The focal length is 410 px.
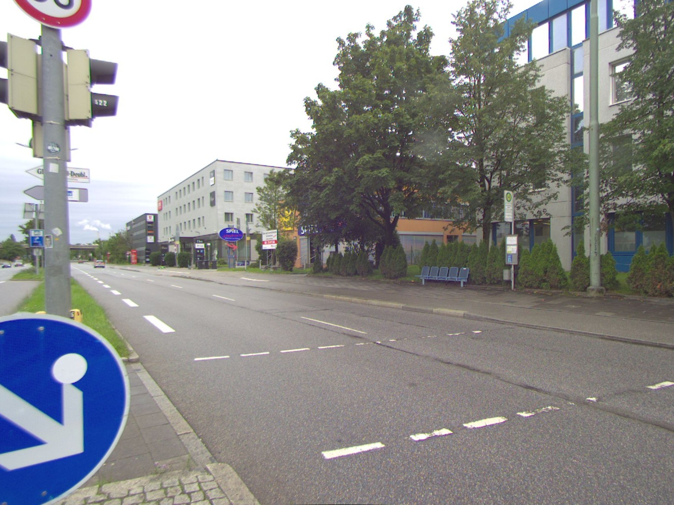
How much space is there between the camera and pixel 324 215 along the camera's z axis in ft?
86.0

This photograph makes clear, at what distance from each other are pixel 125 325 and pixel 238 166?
57263mm

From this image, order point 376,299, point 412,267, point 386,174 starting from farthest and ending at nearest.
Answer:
point 412,267
point 386,174
point 376,299

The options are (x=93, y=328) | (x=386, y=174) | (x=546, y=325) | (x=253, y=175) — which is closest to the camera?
(x=93, y=328)

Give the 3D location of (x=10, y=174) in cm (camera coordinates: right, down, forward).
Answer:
(-109, -25, 141)

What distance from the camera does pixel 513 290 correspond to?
14.1m

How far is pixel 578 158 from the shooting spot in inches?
559

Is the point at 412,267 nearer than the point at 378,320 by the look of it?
No

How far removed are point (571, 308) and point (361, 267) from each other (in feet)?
44.5

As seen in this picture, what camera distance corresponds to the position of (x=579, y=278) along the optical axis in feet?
43.7

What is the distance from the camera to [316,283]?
20.1 m

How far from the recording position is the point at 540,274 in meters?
14.5

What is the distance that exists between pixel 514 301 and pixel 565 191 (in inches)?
513

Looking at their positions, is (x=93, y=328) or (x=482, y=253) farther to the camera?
(x=482, y=253)

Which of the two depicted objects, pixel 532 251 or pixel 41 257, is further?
pixel 532 251

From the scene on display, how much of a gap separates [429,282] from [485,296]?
15.2ft

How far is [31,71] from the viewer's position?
4.32 feet

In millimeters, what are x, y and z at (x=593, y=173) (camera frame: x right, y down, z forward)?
(7907, -2337, 12675)

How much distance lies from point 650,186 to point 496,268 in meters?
5.43

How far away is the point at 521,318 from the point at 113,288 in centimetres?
1826

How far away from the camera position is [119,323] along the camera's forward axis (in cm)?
945

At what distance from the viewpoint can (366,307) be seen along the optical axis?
41.0 ft

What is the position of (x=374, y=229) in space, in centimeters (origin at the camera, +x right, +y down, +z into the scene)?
(251, -149, 2736)
